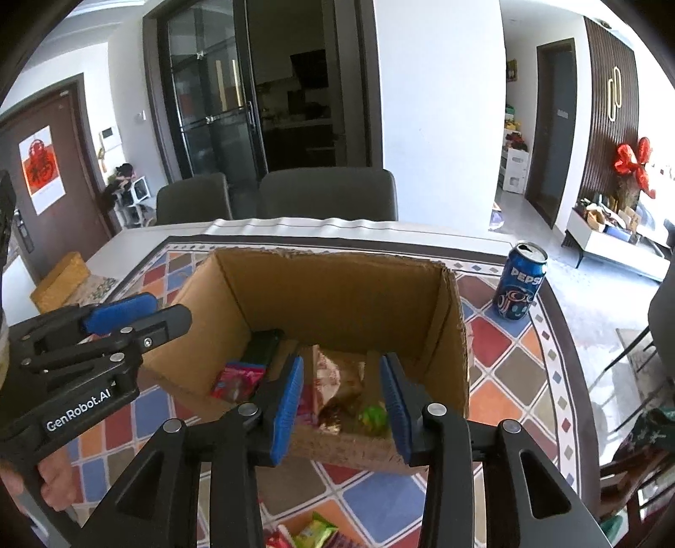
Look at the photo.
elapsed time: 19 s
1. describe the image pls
Black grippers with blue pads are held around an open cardboard box of small packets on a tile-patterned table, with a soda can beside it and a home interior behind.
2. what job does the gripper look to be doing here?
It looks like small packaged items are being moved into or out of a cardboard box.
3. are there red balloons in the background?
Yes, there are shiny red balloons on the right side of the room.
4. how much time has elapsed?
19 seconds have elapsed.
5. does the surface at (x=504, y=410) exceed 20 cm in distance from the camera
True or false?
true
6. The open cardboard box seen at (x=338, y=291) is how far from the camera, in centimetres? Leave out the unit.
24.9
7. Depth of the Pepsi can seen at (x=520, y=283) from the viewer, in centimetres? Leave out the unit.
29.1
